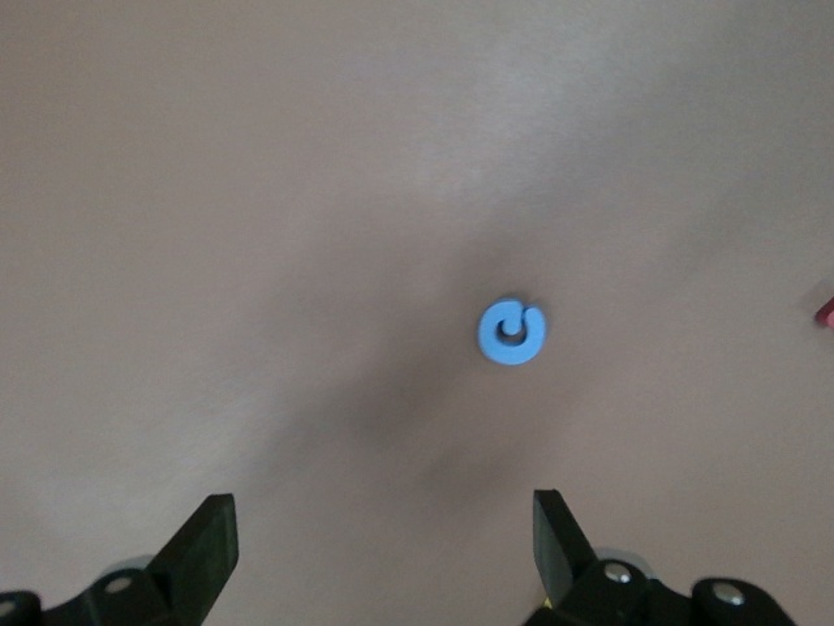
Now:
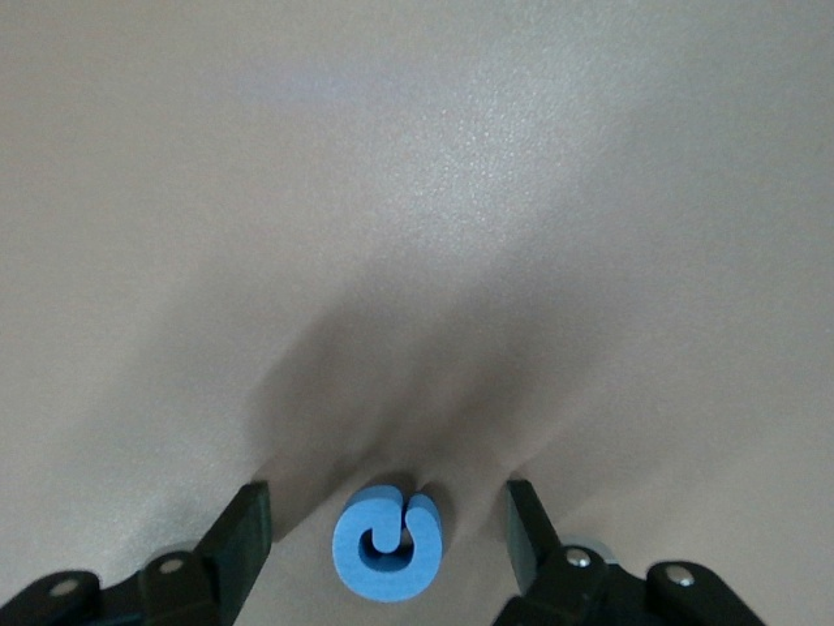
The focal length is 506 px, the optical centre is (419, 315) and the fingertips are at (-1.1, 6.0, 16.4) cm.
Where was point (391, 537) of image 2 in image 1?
[515, 324]
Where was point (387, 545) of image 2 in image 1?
[512, 329]
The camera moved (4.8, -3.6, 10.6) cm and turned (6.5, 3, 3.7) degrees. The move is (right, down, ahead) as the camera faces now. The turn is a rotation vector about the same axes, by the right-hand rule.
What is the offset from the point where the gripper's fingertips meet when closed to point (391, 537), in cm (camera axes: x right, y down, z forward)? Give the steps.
Match in image 1: (515, 324)
Lens distortion: small
Without the rotation = (515, 324) rotated by (-6.5, -3, -3.7) degrees = (491, 376)
Disparity in y = 376 - 537 = -161 px
Pixels from centre = 376 - 315 = 61 px
Depth = (focal length · move down - pixels from centre · move ahead) / disparity = (506 · (-3.6) - 61 · 10.6) / (-161) = (-1821.6 - 646.6) / (-161) = -2468.2 / (-161) = 15.3 cm
Right of the camera = (x - centre x) · depth / focal length = (391 - 419) · 15.3 / 506 = -0.8 cm
Down from the camera = (y - centre y) · depth / focal length = (537 - 315) · 15.3 / 506 = 6.7 cm
Offset = (right, down, depth) - fingertips = (-0.8, 6.7, 15.3) - (-1.1, 6.0, 16.4) = (0.3, 0.7, -1.1) cm
Is that point where the fingertips would close? yes
